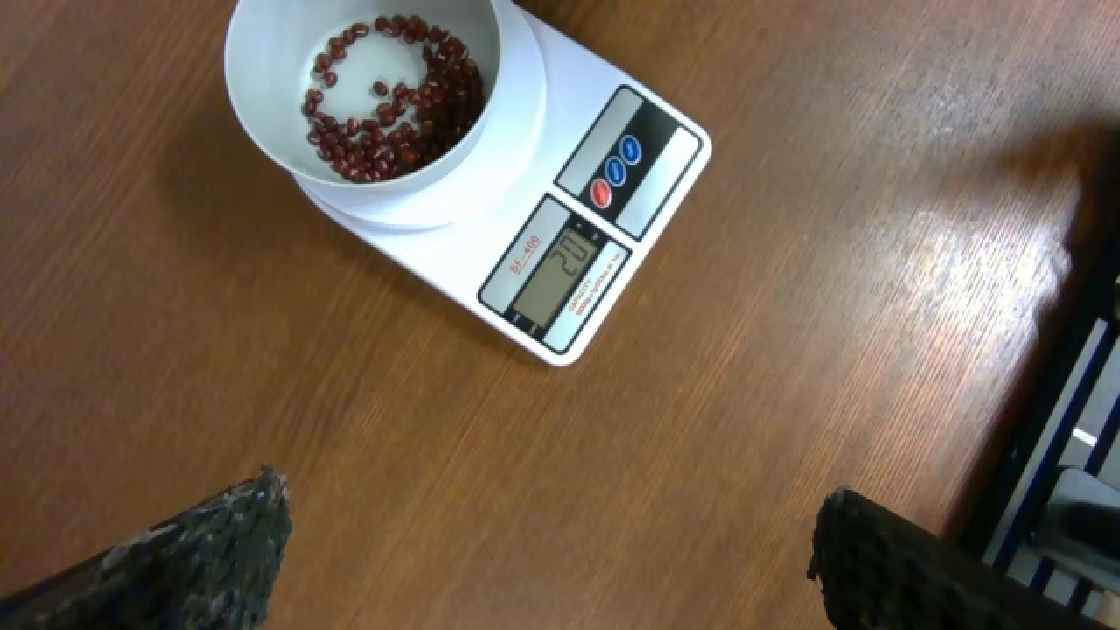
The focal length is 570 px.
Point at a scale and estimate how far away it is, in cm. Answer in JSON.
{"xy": [527, 235], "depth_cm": 29.7}
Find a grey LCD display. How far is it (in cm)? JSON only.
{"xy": [569, 256], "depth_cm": 29.9}
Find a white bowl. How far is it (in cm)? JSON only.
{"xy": [282, 28], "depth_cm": 26.2}
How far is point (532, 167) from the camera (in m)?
0.299
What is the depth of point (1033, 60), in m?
0.333
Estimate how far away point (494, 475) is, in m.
0.305
